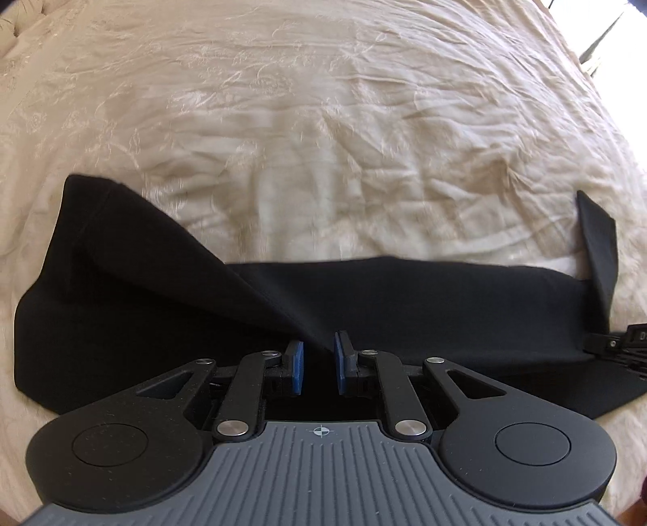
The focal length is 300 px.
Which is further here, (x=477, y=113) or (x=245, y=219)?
(x=477, y=113)

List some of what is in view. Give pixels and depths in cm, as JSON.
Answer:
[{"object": "bed", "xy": [323, 141], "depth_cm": 27.0}, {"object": "cream bedspread", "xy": [323, 121], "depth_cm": 27.8}]

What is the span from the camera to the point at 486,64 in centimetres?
36.9

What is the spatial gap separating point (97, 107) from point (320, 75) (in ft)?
1.016

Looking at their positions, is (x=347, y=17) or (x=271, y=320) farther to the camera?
(x=347, y=17)

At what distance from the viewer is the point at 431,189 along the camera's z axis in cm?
26.8

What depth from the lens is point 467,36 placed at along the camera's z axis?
40.4 cm

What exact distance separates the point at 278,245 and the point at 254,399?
0.574ft

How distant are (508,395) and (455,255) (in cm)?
19.9

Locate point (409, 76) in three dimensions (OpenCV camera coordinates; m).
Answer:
(0.117, -0.252, 0.322)

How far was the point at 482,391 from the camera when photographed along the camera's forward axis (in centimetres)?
7.5

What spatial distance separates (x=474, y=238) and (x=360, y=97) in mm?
198

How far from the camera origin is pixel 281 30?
0.348 metres

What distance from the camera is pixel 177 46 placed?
32.9cm

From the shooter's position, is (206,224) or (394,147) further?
(394,147)

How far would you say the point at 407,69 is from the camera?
327 mm

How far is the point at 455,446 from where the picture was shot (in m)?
0.050

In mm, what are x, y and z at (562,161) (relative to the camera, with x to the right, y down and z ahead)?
(350, -154, 305)
